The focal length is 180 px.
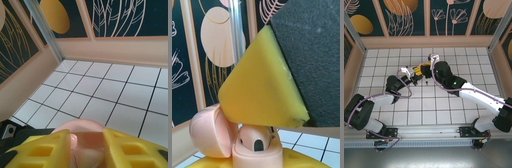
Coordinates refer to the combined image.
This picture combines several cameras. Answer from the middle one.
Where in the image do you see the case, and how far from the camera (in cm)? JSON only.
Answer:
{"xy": [257, 163], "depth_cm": 6.0}

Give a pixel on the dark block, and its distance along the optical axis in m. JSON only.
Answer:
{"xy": [337, 52], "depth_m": 0.051}

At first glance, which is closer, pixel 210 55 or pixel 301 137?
pixel 301 137

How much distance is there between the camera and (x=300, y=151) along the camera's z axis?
0.564 metres

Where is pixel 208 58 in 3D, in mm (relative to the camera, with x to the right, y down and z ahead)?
(-187, -102, 706)

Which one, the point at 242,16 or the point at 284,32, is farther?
the point at 242,16

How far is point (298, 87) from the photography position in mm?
53

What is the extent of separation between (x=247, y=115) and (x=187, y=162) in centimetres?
58.7

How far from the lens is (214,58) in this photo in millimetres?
728

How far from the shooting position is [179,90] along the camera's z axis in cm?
58.8

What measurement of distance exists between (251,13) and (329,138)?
23.94 inches

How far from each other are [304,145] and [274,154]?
59.3 cm

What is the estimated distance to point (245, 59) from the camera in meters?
0.061

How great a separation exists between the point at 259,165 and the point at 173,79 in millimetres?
578

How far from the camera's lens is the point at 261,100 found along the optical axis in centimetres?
6.0

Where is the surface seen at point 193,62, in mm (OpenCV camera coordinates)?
(-227, -76, 637)

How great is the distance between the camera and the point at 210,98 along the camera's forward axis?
0.711 m

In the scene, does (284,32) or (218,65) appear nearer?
(284,32)

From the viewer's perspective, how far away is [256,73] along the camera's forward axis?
0.193 feet
